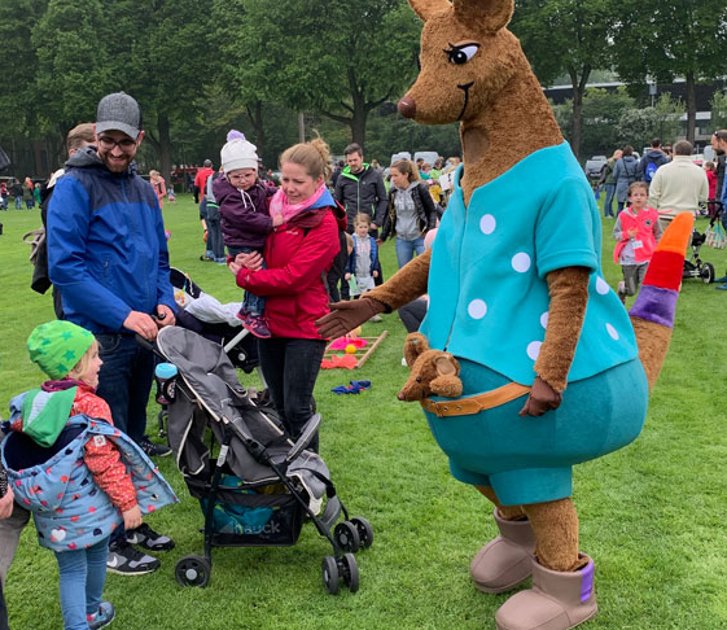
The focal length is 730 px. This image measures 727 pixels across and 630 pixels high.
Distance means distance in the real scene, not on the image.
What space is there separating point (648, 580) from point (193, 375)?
2.43 meters

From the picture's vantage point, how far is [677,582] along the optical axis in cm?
354

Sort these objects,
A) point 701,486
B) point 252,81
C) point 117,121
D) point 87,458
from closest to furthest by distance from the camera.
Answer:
1. point 87,458
2. point 117,121
3. point 701,486
4. point 252,81

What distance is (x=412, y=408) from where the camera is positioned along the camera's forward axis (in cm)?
618

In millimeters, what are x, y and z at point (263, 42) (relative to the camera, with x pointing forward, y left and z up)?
(31835, 4389, 11986)

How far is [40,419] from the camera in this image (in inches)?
112

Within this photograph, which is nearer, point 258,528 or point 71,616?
point 71,616

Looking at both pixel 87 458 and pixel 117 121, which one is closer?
pixel 87 458

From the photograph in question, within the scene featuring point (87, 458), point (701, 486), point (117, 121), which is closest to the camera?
point (87, 458)

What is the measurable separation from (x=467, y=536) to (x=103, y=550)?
1.92 m

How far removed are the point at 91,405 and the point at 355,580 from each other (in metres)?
1.52

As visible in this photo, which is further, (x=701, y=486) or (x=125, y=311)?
(x=701, y=486)

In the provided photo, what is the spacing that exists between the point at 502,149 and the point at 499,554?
1.89m

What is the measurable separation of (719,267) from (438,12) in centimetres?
1086

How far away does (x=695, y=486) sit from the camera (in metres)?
4.53

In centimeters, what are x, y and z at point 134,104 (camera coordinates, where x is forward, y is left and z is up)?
(374, 119, 109)

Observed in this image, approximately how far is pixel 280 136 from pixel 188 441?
4954cm

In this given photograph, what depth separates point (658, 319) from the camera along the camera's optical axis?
332 centimetres

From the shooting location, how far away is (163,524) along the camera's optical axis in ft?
14.3

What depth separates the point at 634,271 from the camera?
28.8 feet

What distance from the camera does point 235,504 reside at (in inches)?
146

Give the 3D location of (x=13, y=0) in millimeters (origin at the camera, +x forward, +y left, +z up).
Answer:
(33691, 16408, 14735)

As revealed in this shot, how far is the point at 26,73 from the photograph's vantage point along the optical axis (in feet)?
116
